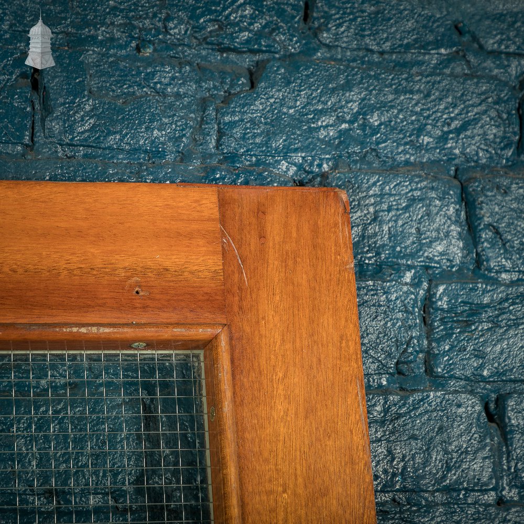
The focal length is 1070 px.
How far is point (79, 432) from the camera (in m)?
0.692
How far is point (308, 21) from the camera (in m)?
0.803
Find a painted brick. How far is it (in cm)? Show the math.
Location: (374, 117)
Edge pixels: (221, 111), (516, 119)
Size in the image = sqrt((516 - 221)^2 + (119 - 111)^2) = 295 px
Actual size: about 22.0 cm
Depth = focal length * actual size / size in the image = 1070 * 22.0 / 295 = 79.8 cm
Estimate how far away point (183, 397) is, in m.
0.696
